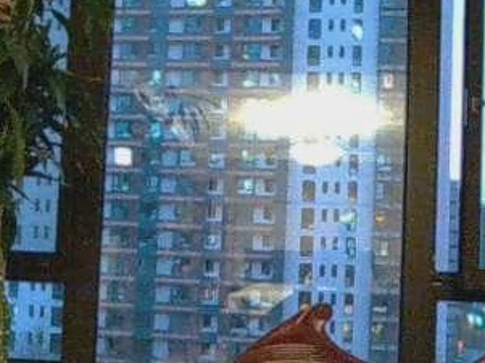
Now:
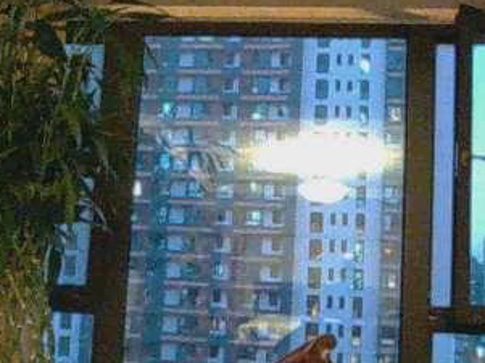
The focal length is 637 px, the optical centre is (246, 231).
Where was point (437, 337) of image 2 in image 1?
[442, 306]
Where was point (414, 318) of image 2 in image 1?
[417, 285]
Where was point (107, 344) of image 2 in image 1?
[80, 315]
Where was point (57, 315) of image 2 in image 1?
[23, 285]
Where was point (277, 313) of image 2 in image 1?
[270, 282]
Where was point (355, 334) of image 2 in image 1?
[348, 302]
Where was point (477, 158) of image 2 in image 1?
out of view
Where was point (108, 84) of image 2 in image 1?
[76, 27]
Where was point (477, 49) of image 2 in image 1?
out of view
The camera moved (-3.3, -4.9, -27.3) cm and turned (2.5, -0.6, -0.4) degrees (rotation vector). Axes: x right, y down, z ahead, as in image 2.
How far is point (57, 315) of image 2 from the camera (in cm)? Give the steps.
In image 1: (23, 285)
Lens distortion: small
Corrected for the turn = (23, 285) rotated by (-2.5, 0.6, 0.4) degrees = (29, 311)
Parallax in x = 29 - 57 = -28 px
Pixels from centre = 29 - 246 = -217 px
Depth = (focal length · move right - pixels from centre · move ahead) / parallax = (637 · (-3.3) - (-217) · (-27.3)) / (-28) = (-2102.1 - 5924.1) / (-28) = -8026.2 / (-28) = 286.6 cm
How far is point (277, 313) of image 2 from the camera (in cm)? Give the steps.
In image 1: (270, 282)
Lens distortion: small
Corrected for the turn = (270, 282) rotated by (-2.5, 0.6, 0.4) degrees = (276, 310)
Parallax in y = 310 - 313 = -3 px, too small to triangulate
Estimated depth ≈ 281.3 cm
